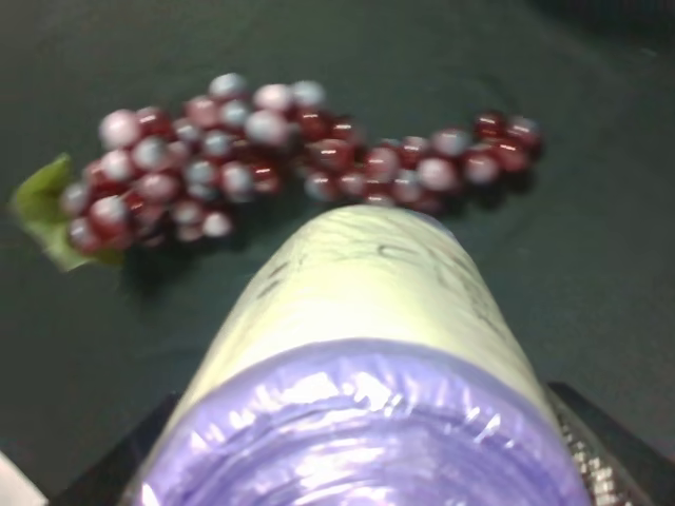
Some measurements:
What's the distance from my viewpoint to pixel [322, 200]? Answer in a sentence. Looking through the camera, pixel [322, 200] is about 35.9 cm away.
depth check: pixel [136, 341] vs pixel [295, 131], which is farther
Answer in a sentence. For pixel [136, 341] versus pixel [295, 131], the deeper object is pixel [136, 341].
Could you estimate how far pixel [359, 160] is from the camera? Answer in a sentence. The distance between the lens and pixel [359, 160] is 34.5 cm.
Quick sanity check: pixel [443, 186] more than 70 cm out from the camera? Return a boolean. false
what is distance of pixel [347, 169] to the camera
Answer in a sentence. The distance between the lens and pixel [347, 169] is 34.1 cm.
